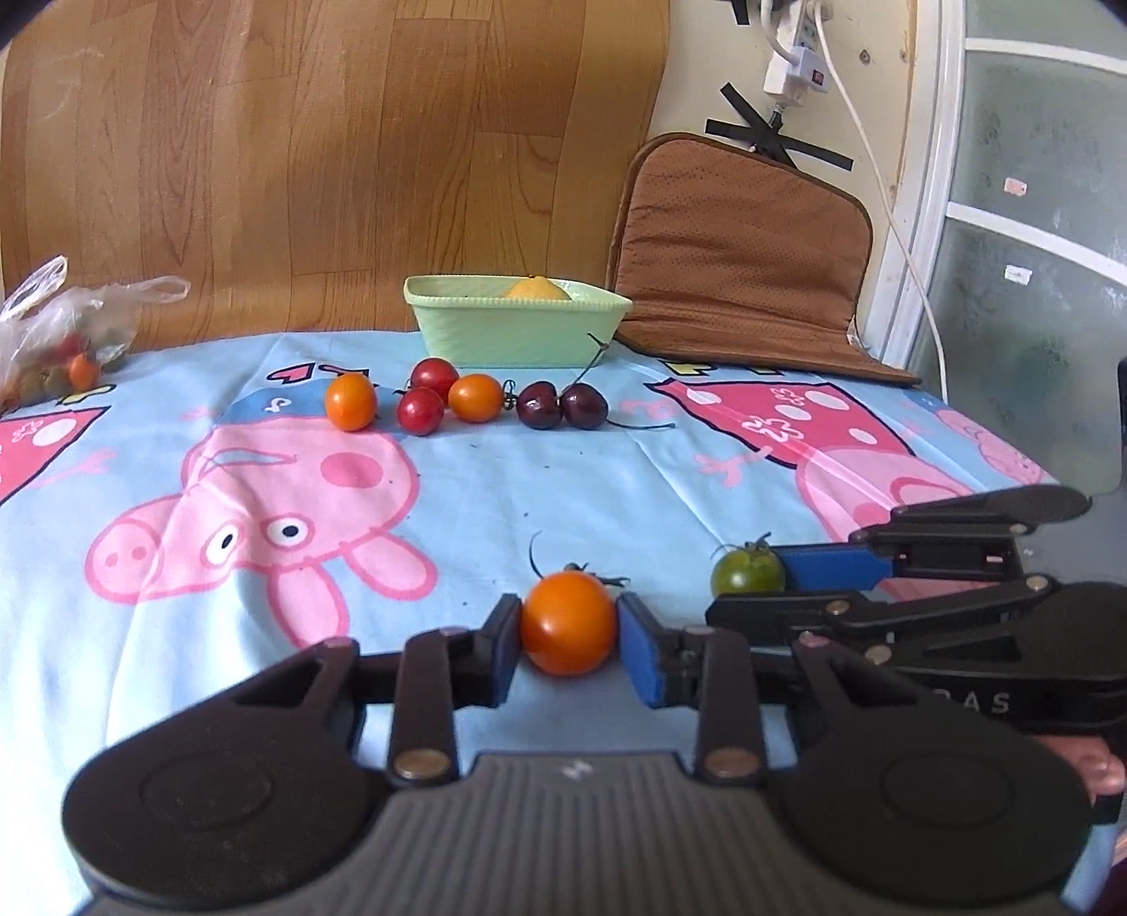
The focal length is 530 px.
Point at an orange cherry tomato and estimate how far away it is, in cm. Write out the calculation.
Position in the image: (569, 624)
Edge pixels: (565, 570), (571, 675)
Size in pixels = sqrt((571 - 565)^2 + (675 - 570)^2) = 105 px
Actual size ≈ 3.0 cm
Depth = focal length * actual size / size in pixels = 530 * 3.0 / 105 = 15.1 cm
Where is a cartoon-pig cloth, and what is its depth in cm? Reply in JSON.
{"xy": [283, 494], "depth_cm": 20.7}
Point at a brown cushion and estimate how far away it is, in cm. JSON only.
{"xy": [741, 258], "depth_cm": 55.3}
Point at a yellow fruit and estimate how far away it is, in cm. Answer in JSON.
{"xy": [534, 287], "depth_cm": 37.3}
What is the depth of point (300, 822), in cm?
4.4
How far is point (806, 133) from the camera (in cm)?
50.0
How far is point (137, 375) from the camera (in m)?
0.31
